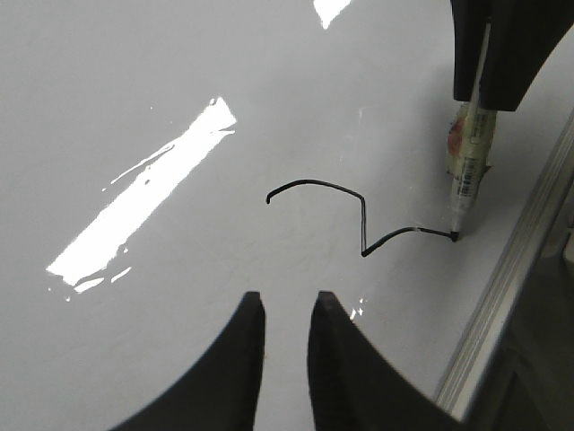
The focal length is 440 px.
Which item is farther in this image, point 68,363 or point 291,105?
point 291,105

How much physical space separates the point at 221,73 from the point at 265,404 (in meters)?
0.223

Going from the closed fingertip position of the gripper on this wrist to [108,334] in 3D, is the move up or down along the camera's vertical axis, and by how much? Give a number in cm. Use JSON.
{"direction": "down", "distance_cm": 4.1}

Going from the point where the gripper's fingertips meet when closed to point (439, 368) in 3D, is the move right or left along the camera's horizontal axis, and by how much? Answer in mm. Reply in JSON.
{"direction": "right", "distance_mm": 87}

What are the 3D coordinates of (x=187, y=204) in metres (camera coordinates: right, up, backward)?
(-0.063, -0.004, -0.279)

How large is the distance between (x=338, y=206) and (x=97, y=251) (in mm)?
150

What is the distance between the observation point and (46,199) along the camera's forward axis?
270 millimetres

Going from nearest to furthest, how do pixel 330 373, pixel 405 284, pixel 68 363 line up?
1. pixel 330 373
2. pixel 68 363
3. pixel 405 284

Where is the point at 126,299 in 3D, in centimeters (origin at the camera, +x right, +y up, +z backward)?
(-9.1, -5.7, -25.0)

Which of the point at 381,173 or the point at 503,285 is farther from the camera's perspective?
the point at 381,173

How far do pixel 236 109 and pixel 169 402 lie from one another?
0.265 metres

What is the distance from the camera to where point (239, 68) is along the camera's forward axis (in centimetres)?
32.9

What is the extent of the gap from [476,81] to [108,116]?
0.758 feet

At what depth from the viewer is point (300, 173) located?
0.974ft

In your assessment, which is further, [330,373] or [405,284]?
[405,284]

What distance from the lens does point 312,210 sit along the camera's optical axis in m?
0.286

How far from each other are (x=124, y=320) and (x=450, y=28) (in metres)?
0.334

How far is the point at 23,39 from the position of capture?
320 millimetres

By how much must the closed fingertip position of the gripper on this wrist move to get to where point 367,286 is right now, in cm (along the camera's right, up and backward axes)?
(4.9, -2.1, -15.3)

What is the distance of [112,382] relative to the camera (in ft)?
0.762

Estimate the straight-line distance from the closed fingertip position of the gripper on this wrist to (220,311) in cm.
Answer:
14.6

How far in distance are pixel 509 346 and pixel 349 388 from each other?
0.252m

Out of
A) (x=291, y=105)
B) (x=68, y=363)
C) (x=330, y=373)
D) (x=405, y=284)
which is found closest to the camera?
(x=330, y=373)

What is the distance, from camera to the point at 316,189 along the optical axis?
0.293 m

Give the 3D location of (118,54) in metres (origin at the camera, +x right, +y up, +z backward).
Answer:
(-0.122, 0.104, -0.322)

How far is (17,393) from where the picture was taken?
0.225 metres

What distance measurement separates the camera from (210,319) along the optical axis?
251mm
